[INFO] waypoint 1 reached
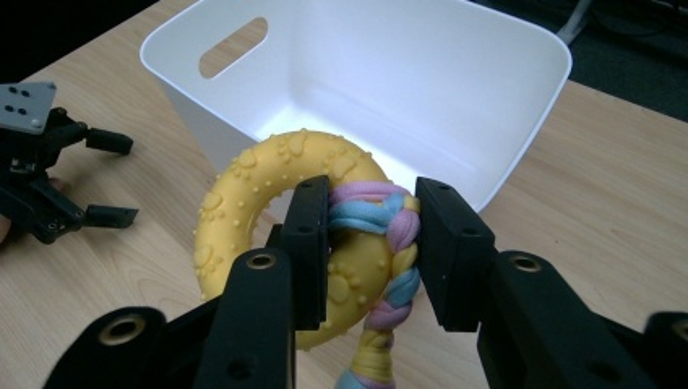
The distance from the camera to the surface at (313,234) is 7.2 cm.
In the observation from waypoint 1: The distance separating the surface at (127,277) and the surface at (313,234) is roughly 31.2 cm.
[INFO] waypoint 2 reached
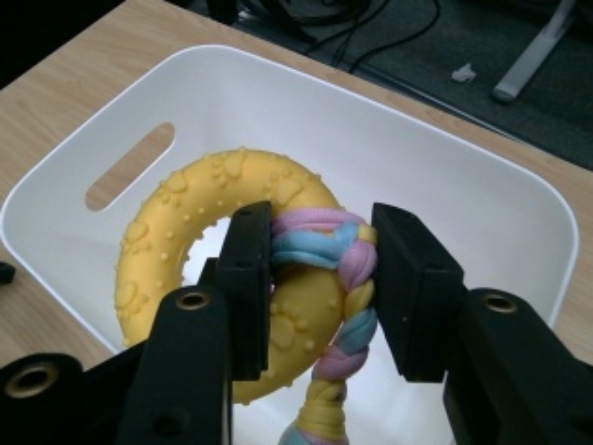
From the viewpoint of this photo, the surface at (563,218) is 19.3 cm away.
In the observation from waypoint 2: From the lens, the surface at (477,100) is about 129.7 cm away.
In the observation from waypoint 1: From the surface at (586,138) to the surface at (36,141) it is 51.2 cm.
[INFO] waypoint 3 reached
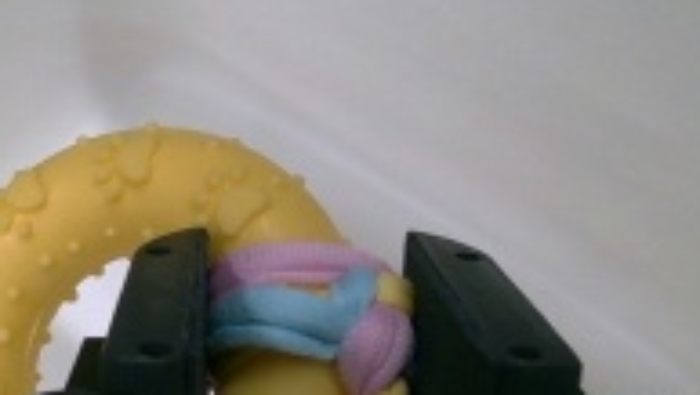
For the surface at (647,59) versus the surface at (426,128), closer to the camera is the surface at (647,59).
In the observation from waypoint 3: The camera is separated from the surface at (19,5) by 23.1 cm.
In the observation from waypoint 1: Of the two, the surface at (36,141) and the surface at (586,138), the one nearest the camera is the surface at (36,141).
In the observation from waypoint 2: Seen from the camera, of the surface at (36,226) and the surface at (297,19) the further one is the surface at (297,19).
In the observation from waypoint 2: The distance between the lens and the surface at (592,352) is 29.8 cm.
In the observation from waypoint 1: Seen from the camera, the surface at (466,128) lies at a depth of 32.4 cm.
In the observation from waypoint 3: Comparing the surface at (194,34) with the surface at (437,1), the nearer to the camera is the surface at (437,1).
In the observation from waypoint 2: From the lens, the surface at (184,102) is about 29.0 cm away.
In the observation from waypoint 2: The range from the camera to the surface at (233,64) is 27.4 cm.
